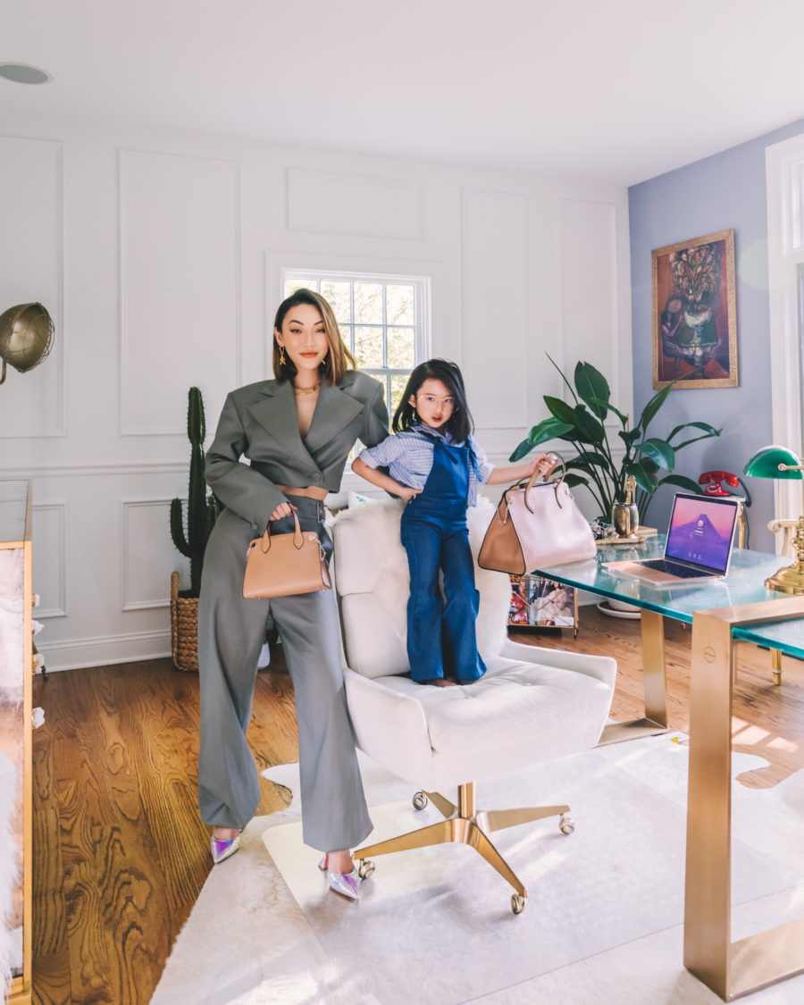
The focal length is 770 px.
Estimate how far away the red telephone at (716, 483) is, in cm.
441.0
